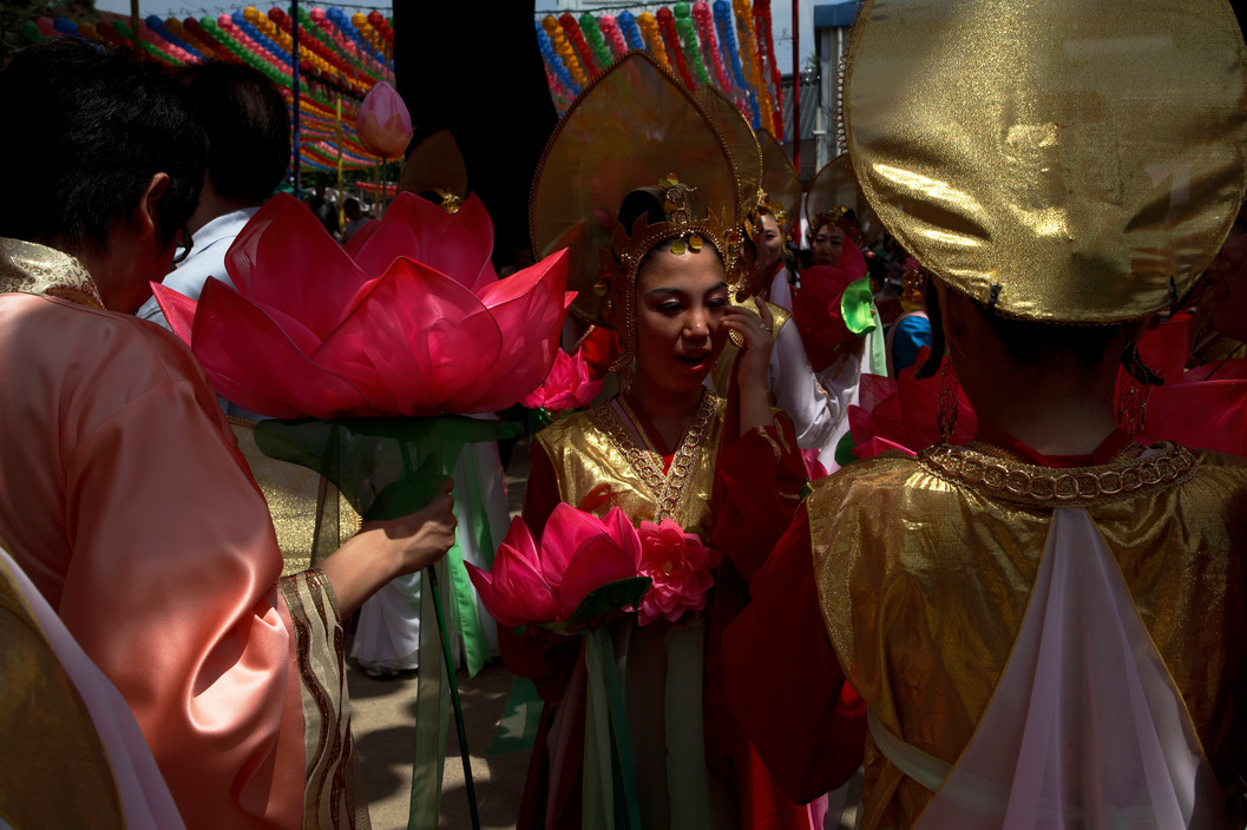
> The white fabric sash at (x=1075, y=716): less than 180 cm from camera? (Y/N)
Y
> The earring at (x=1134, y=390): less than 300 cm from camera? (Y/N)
Y
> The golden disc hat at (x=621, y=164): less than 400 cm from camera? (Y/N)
Y
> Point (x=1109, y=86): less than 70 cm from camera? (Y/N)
N
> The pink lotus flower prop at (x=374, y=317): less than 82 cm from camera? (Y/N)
N
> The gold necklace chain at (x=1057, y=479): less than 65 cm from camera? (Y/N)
N
